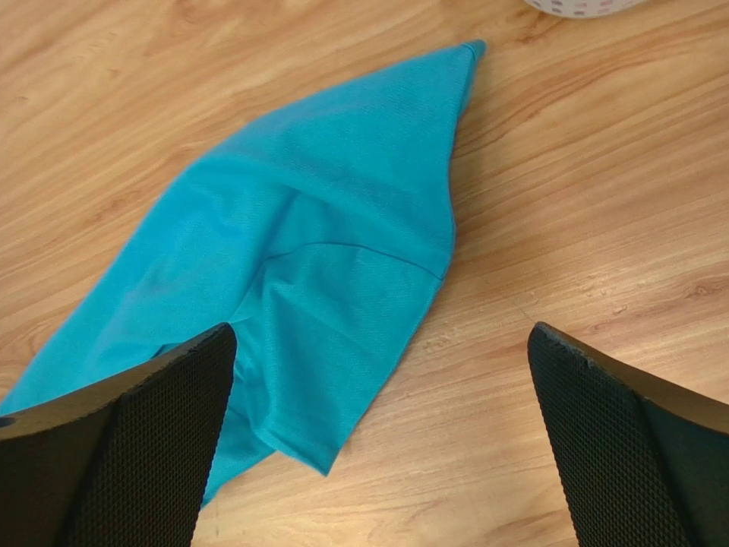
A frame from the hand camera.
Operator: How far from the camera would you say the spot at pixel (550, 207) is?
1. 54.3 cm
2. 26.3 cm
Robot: 2.
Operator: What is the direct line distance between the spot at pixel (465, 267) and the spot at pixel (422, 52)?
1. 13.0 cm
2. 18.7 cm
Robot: 1.
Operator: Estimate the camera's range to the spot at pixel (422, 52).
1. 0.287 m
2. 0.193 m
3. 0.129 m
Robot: 1.
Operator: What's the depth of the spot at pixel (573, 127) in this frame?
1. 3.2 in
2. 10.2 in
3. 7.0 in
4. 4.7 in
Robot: 2.
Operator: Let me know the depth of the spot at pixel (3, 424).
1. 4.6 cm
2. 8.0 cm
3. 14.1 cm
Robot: 2.
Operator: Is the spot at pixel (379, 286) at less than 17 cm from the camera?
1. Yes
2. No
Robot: 2.
